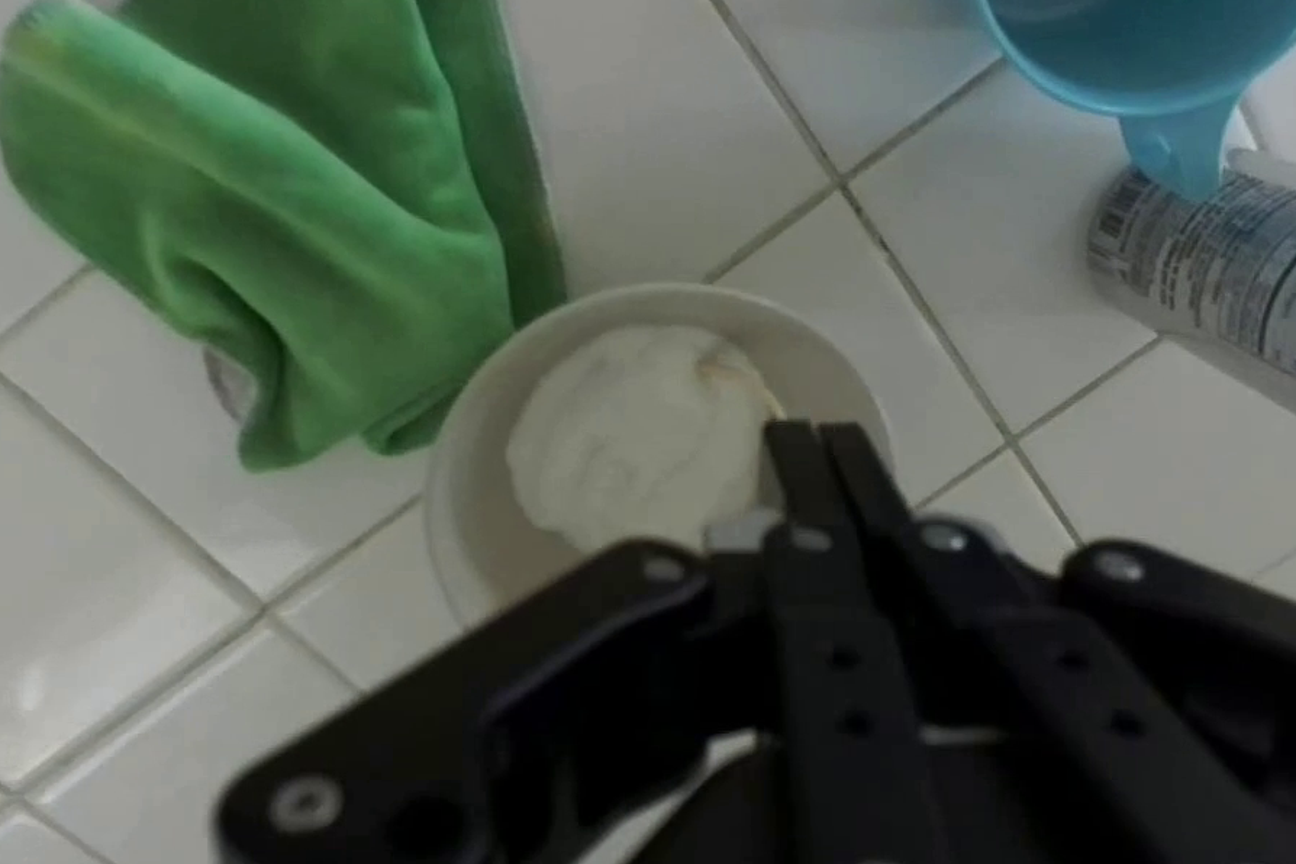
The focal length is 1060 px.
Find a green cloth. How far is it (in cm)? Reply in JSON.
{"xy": [267, 144], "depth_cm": 25.7}
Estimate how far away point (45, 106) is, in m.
0.26
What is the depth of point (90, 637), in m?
0.34
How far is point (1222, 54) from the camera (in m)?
0.26
